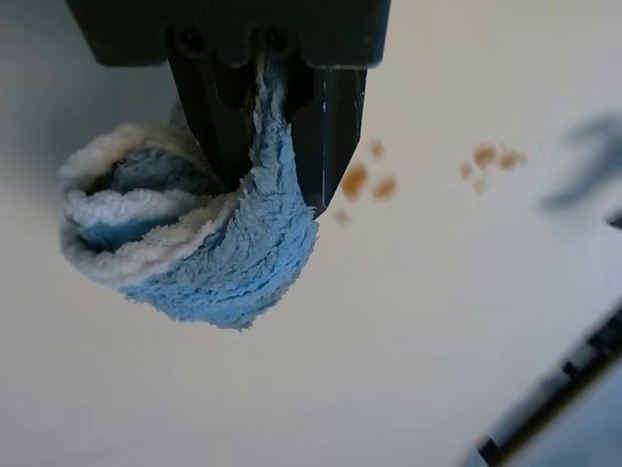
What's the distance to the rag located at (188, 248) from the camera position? ~98 millimeters
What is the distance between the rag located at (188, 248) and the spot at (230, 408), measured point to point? ~349 millimeters
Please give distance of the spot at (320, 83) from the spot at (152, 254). ~60 millimeters
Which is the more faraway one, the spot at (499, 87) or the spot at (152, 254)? the spot at (499, 87)
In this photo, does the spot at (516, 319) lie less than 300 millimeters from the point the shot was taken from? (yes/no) no
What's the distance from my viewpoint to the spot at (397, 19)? ~227 millimeters
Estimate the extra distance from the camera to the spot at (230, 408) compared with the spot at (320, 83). ~321 millimeters
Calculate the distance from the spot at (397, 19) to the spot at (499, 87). ~116 millimeters
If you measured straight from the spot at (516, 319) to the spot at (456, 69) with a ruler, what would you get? ~462 millimeters
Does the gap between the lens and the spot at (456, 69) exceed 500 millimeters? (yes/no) no
